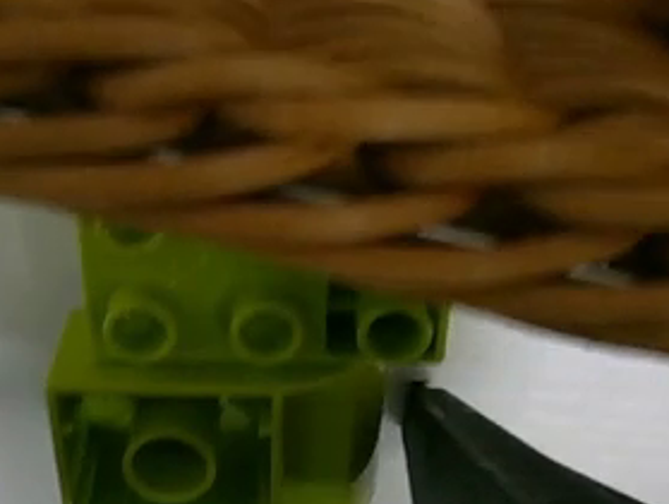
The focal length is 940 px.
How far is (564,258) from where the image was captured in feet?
0.238

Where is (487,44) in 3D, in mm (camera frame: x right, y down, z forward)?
(13, -18, 86)

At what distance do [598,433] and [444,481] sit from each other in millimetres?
41

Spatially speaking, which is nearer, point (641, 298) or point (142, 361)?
point (641, 298)

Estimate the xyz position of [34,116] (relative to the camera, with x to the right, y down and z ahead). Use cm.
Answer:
(-2.2, -1.0, 6.6)

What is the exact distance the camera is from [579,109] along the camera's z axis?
0.078 meters

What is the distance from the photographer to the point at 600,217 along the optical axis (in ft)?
0.237

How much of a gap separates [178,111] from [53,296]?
80mm

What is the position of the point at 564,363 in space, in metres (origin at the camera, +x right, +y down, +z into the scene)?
(0.035, 0.017, 0.151)

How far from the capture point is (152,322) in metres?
0.119

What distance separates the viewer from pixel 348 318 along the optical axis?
0.125 m

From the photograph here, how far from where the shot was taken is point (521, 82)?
0.080m

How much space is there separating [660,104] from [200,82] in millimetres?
40

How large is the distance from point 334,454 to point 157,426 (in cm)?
2.6

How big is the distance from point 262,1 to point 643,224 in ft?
0.116

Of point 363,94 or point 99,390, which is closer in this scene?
point 363,94

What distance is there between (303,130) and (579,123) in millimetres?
22

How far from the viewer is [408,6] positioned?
0.085 metres

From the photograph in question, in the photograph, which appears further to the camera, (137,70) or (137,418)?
(137,418)

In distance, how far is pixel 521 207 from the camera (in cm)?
7.3

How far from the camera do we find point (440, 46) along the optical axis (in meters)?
0.078
